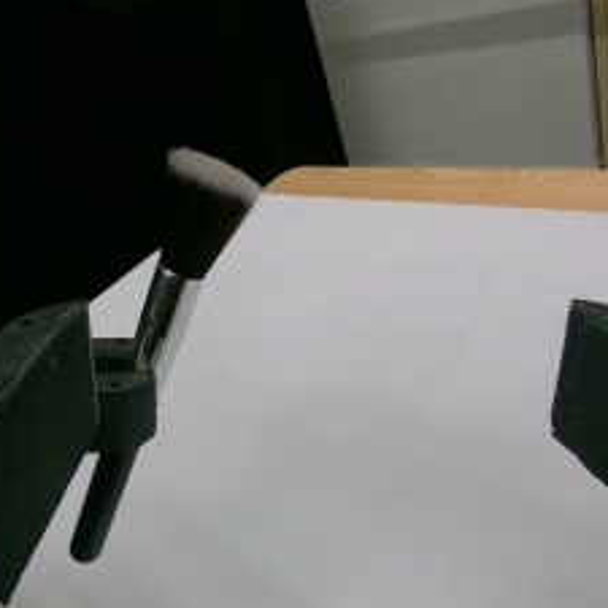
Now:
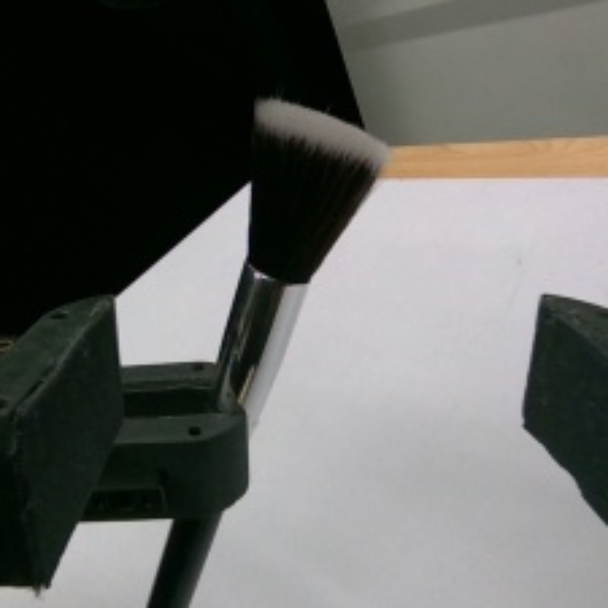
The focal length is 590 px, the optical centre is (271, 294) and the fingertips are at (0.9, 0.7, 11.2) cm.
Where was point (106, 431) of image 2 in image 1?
[77, 439]
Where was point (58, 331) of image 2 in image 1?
[23, 338]
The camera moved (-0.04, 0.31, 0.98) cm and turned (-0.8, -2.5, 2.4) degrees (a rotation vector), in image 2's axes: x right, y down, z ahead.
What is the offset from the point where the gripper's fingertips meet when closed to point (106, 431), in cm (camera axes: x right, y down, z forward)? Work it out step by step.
Same point in image 1: (77, 439)
Lens distortion: small
Corrected for the turn = (77, 439) rotated by (0.8, 2.5, -2.4) degrees = (112, 436)
Shift in x = 112 - 106 = 6 px, too small to triangulate
Depth by eye ≈ 9.3 cm
Right of the camera = (x - centre x) * depth / focal length = (106 - 271) * 9.3 / 590 = -2.6 cm
Down from the camera = (y - centre y) * depth / focal length = (431 - 294) * 9.3 / 590 = 2.2 cm
Offset = (right, down, depth) - fingertips = (-2.6, 2.2, 9.3) - (0.9, 0.7, 11.2) = (-3.5, 1.5, -1.9) cm
Between the fingers? maybe
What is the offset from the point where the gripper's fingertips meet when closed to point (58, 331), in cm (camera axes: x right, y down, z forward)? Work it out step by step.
Same point in image 1: (23, 338)
Lens distortion: small
Corrected for the turn = (23, 338) rotated by (0.8, 2.5, -2.4) degrees = (55, 339)
Shift in y = 339 - 331 = 8 px, too small to triangulate
Depth by eye ≈ 8.8 cm
Right of the camera = (x - centre x) * depth / focal length = (58 - 271) * 8.8 / 590 = -3.2 cm
Down from the camera = (y - centre y) * depth / focal length = (331 - 294) * 8.8 / 590 = 0.6 cm
Offset = (right, down, depth) - fingertips = (-3.2, 0.6, 8.8) - (0.9, 0.7, 11.2) = (-4.1, -0.1, -2.4) cm
Between the fingers? maybe
